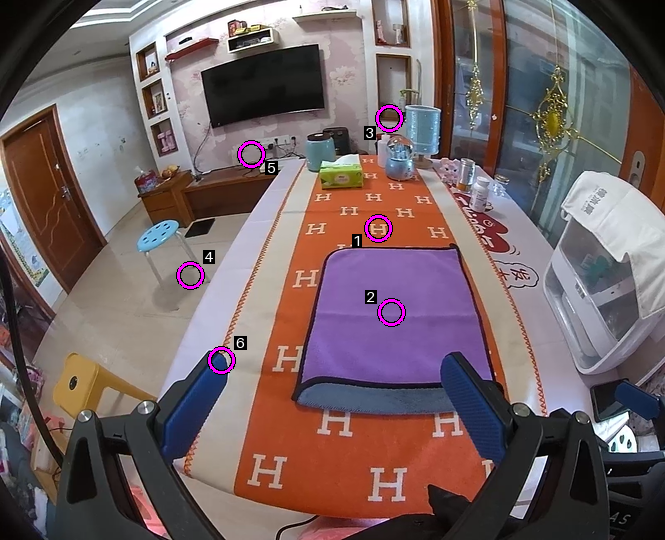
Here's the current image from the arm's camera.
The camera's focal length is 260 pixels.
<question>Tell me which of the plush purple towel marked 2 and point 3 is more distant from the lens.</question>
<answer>Farther: point 3</answer>
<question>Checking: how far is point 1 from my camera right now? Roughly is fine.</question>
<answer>Roughly 0.61 m from the viewpoint.</answer>
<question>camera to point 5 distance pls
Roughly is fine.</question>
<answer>It's 2.22 m away.</answer>
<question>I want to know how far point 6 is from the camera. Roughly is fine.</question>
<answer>About 0.10 m from the camera.</answer>
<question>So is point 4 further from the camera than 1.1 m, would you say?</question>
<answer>Yep.</answer>
